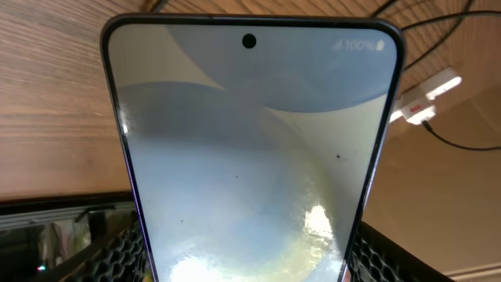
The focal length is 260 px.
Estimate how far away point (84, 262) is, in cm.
6.0
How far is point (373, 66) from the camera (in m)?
0.063
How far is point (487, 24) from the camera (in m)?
0.352
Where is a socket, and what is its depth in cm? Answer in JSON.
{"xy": [434, 86], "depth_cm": 45.2}
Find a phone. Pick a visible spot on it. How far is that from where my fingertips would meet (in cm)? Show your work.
Where the fingertips would meet: pixel (248, 231), depth ≈ 9.5 cm
Phone: pixel (250, 157), depth ≈ 7.5 cm
Ahead = object depth − fingertip depth = 7.5 − 9.5 = -2.0 cm
Right of the fingertips ≈ 0.1 cm
Down from the fingertips ≈ -2.9 cm
Total distance = √(ahead² + right² + down²) = √((-2.0)² + 0.1² + (-2.9)²) = 3.5 cm
